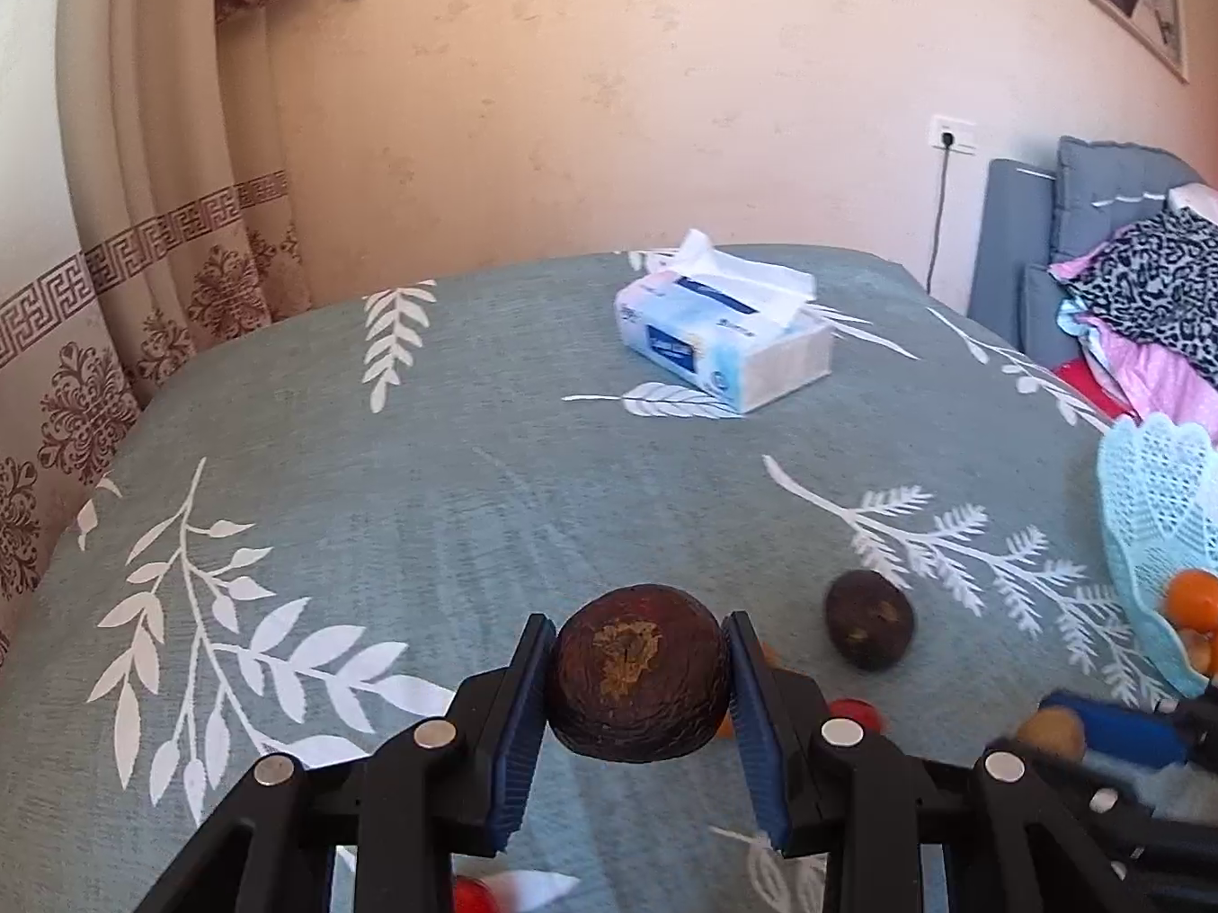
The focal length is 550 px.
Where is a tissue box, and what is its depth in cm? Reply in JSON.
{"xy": [680, 322], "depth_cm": 33.7}
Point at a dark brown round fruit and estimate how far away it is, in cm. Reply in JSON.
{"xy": [635, 686], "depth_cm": 9.6}
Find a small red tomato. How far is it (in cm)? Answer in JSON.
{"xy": [475, 909], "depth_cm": 12.0}
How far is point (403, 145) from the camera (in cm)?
80.4
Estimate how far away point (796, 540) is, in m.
0.252
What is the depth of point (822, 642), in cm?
21.1
